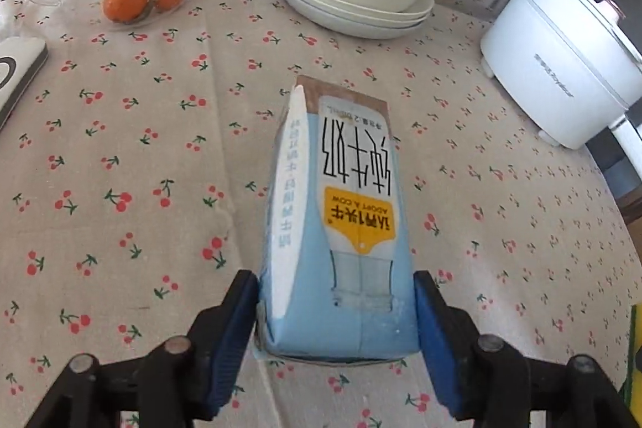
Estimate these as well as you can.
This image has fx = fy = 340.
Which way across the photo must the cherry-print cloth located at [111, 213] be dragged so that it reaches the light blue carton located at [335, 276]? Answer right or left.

Right

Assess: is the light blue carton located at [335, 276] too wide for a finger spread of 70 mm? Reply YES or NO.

NO

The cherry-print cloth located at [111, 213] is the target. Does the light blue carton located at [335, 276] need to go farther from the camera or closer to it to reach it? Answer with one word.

Farther

